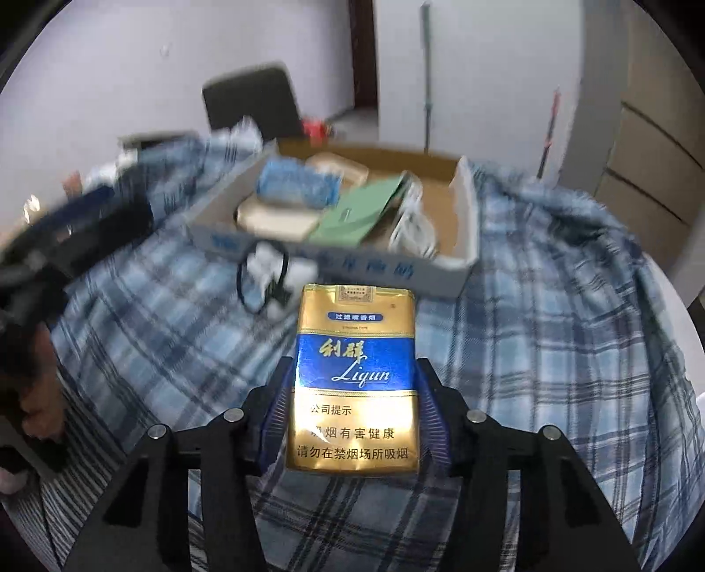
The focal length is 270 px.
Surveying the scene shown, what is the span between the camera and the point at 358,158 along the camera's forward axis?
0.30 metres

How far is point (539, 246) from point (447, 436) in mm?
238

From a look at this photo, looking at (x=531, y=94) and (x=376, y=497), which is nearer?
(x=376, y=497)

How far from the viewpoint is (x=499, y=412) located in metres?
0.13

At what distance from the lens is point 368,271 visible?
18.7cm

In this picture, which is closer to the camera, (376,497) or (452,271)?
(376,497)

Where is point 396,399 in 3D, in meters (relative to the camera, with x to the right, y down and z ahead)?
(0.018, 0.042, 0.101)

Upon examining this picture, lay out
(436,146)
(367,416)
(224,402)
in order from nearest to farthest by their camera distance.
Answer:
(367,416), (224,402), (436,146)

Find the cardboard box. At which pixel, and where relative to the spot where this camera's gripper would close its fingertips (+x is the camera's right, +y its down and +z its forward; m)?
(445, 268), offset (0.059, -0.053, 0.035)

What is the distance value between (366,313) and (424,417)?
2.05 inches

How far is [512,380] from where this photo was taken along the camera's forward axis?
13.8 cm

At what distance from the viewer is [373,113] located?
10.679ft

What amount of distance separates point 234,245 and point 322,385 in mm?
154

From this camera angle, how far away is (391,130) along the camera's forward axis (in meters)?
1.19

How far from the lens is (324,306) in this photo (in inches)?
4.85

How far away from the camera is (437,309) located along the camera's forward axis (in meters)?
0.18

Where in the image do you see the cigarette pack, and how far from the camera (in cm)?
[354,374], 10.6 cm

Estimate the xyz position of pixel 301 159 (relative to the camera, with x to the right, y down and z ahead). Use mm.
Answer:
(-66, -178, 320)

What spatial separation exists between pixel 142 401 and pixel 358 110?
4.36 m
